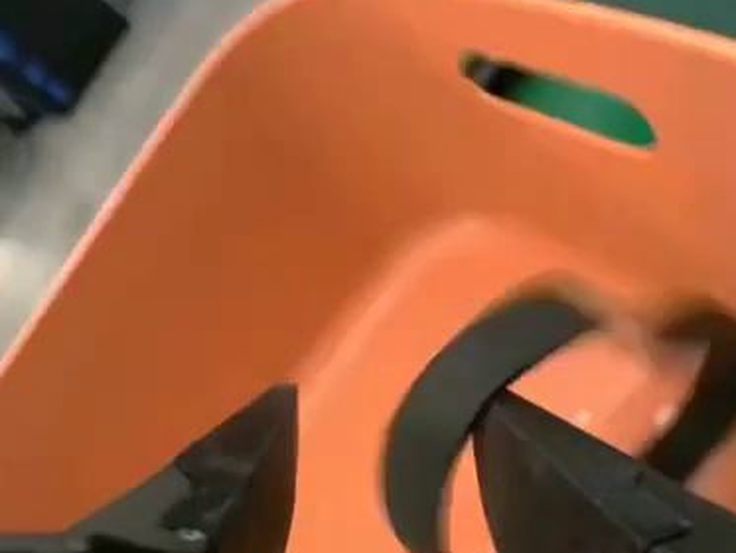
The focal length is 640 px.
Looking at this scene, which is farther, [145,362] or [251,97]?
[145,362]

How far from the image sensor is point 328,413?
10.54 inches

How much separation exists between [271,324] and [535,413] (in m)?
0.179

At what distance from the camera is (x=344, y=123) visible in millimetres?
228

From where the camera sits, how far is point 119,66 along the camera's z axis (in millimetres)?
2307

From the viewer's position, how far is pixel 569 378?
225mm

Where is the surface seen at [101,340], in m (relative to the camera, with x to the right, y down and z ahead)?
(-0.095, 0.023, 0.219)

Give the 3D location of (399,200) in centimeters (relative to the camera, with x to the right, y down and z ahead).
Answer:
(1.2, -3.0, 25.9)

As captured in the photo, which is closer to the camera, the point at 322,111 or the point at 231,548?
the point at 231,548

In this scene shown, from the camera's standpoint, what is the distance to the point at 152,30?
2.269 m

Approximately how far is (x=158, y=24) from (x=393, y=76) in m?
2.351

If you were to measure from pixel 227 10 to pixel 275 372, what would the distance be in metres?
2.027

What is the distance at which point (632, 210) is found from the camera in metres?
0.189

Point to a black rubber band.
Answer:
(474, 415)

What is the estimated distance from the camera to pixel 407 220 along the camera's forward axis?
26.7 cm

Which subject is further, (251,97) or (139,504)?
(251,97)

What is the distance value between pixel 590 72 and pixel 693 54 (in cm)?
2.8

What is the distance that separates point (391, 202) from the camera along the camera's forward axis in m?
0.259
